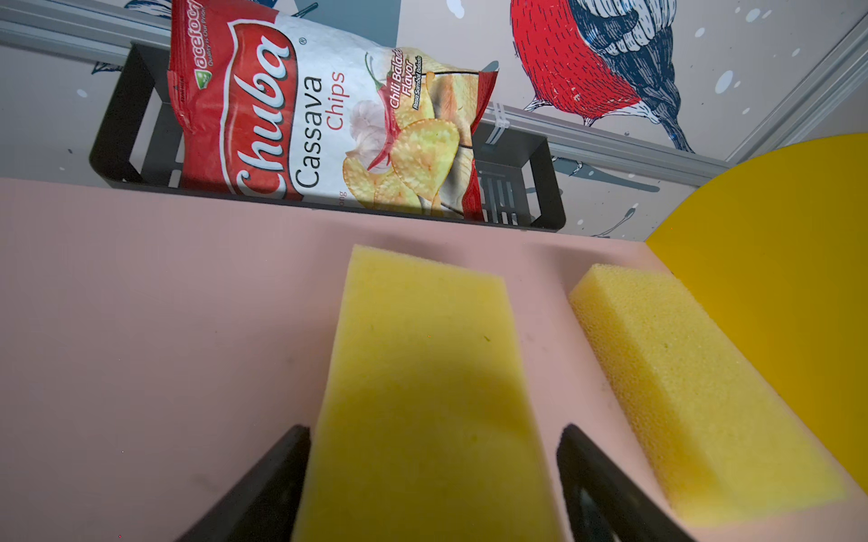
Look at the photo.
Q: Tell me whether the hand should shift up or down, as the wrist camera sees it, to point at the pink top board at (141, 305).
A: up
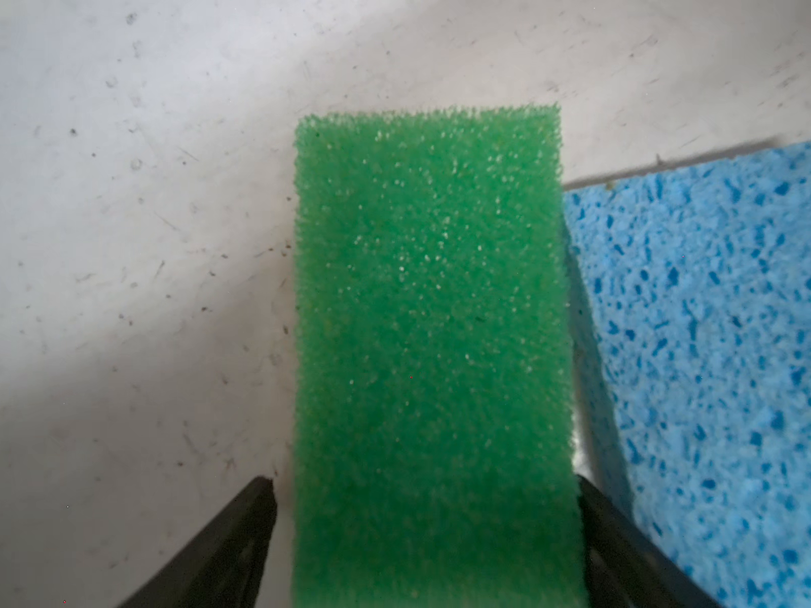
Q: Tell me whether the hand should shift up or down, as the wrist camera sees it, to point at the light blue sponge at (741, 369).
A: up
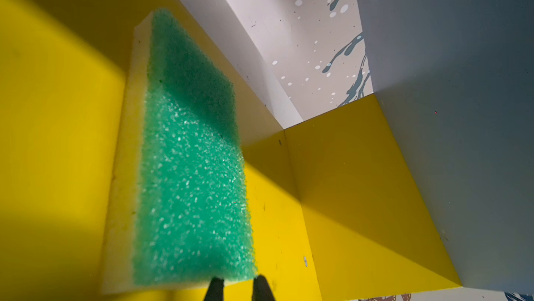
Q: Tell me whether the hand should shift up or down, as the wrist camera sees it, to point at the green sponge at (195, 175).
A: up
